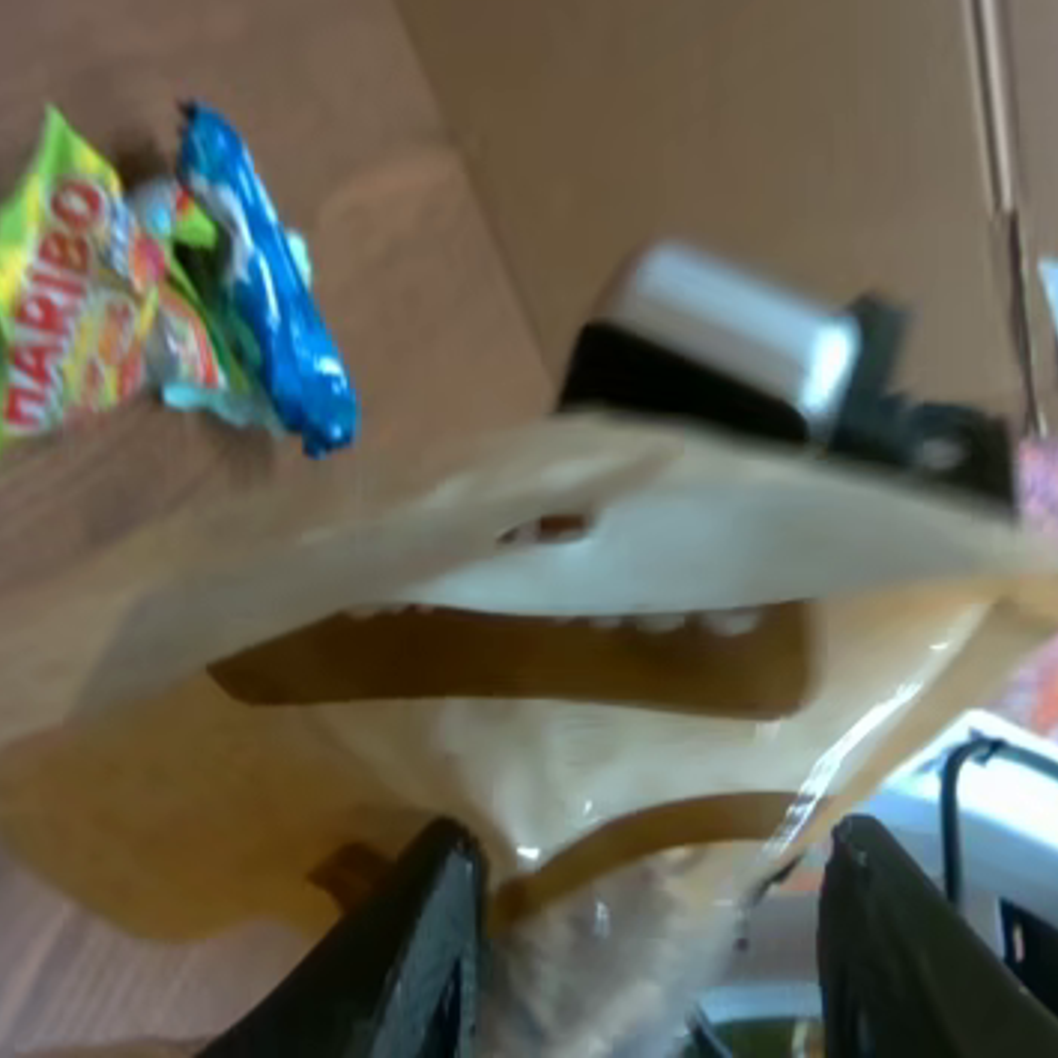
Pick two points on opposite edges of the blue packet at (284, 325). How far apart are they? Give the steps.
Real size: about 17.7 cm
Edge pixels: (200, 107), (333, 449)
Apparent size = sqrt((333 - 200)^2 + (449 - 107)^2) = 367 px
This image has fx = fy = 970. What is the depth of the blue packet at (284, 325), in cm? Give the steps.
Distance = focal length * real size / apparent size = 970 * 17.7 / 367 = 46.8 cm
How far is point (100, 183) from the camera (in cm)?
39.1
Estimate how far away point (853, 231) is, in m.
0.85
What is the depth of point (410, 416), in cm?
70.8
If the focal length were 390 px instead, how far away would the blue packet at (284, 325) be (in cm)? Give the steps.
Distance = focal length * real size / apparent size = 390 * 17.7 / 367 = 18.8 cm
